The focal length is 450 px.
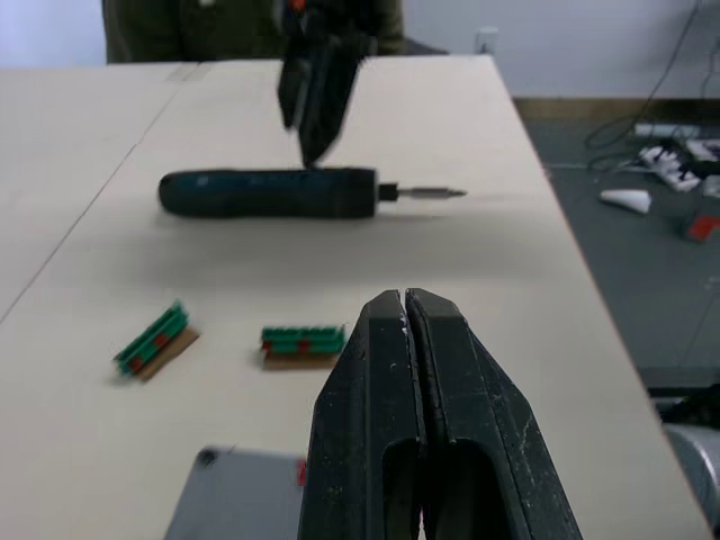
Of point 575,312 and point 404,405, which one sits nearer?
point 404,405

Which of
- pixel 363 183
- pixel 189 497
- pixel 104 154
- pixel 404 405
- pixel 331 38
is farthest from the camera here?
pixel 104 154

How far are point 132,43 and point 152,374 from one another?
2.620ft

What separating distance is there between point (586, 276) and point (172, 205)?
293 mm

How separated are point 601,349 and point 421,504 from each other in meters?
0.221

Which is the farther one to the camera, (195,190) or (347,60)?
(195,190)

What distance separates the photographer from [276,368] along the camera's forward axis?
0.239 metres

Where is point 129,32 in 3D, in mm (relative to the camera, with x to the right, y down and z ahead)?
(-418, -429, 796)

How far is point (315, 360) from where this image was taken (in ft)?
0.783

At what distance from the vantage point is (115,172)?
1.326 feet

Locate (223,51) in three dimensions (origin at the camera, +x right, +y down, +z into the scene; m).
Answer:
(-0.245, -0.390, 0.789)

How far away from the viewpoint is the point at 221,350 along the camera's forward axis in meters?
0.251

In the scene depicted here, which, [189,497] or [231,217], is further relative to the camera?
[231,217]

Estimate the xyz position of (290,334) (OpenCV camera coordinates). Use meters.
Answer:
(-0.037, 0.035, 0.237)

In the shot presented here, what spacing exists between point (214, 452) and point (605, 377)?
19.5 centimetres

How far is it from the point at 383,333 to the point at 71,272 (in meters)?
0.307

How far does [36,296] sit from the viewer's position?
0.289 meters

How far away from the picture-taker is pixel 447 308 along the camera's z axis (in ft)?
0.257

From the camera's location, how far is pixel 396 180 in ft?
1.223

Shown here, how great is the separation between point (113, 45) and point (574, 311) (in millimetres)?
940

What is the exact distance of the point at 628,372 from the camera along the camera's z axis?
232 millimetres

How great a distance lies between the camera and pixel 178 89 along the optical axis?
21.80 inches

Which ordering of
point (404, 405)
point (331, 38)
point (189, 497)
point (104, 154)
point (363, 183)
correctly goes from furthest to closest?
point (104, 154) > point (363, 183) > point (331, 38) > point (189, 497) > point (404, 405)
